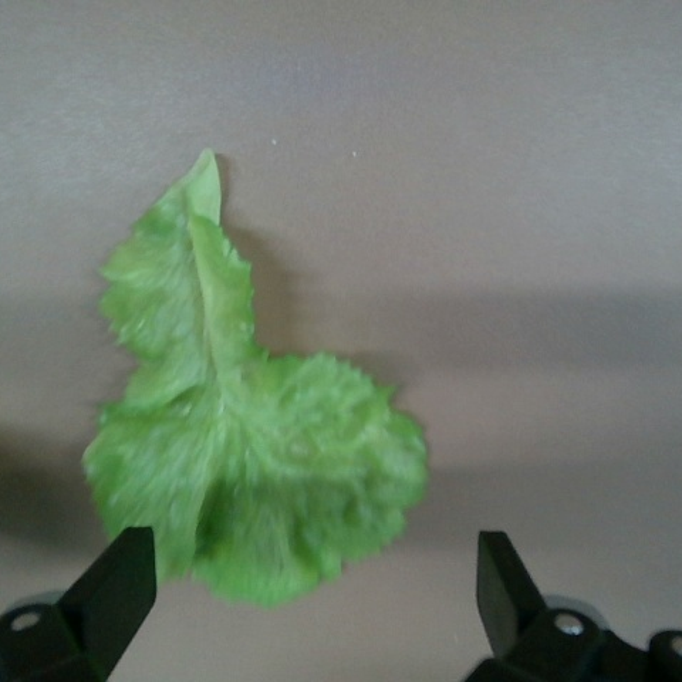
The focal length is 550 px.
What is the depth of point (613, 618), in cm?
23.6
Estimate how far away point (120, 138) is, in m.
0.191
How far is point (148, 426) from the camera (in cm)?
19.8
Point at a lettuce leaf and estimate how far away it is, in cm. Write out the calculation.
Position in the image: (273, 469)
Edge pixels: (104, 268), (336, 574)
Apparent size = √((336 − 104)² + (574 − 268)²) = 384 px
Actual size ≈ 14.8 cm
Depth = focal length × actual size ÷ apparent size = 550 × 14.8 ÷ 384 = 21.2 cm
